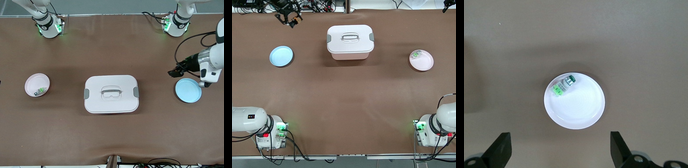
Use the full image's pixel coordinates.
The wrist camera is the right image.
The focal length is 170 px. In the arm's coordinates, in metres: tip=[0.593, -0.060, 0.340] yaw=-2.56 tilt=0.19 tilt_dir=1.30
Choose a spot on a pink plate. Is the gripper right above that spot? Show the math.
Pink plate: at (581, 108)
Where the gripper would land: (583, 66)
Error right in the image ~ -0.003 m
Error up in the image ~ -0.132 m
Image right, in the arm's axes = (cos(yaw), sin(yaw)) = (cos(-2.56), sin(-2.56)) = (-0.836, -0.549)
Image up, in the arm's axes = (-sin(yaw), cos(yaw)) = (0.549, -0.836)
Move = error right * image right + error up * image up = -0.003 * (-0.836, -0.549) + (-0.132) * (0.549, -0.836) = (-0.070, 0.112) m
New position = tip + move = (0.593, -0.060) + (-0.070, 0.112) = (0.523, 0.052) m
Length of the move = sqrt((-0.070)**2 + 0.112**2) = 0.132 m
Lined up (within 0.02 m)? 0.132 >= 0.02, so no
